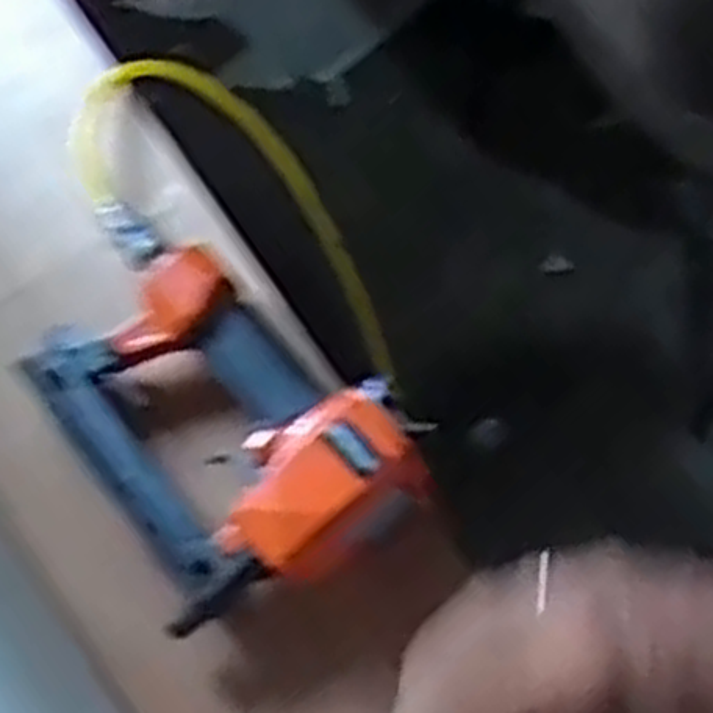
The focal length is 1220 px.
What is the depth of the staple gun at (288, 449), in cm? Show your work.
Edge pixels: (150, 260), (323, 572)
Actual size ≈ 19.1 cm
Apparent size = √((323 − 150)² + (572 − 260)²) = 357 px
Depth = focal length × actual size ÷ apparent size = 1220 × 19.1 ÷ 357 = 65.3 cm
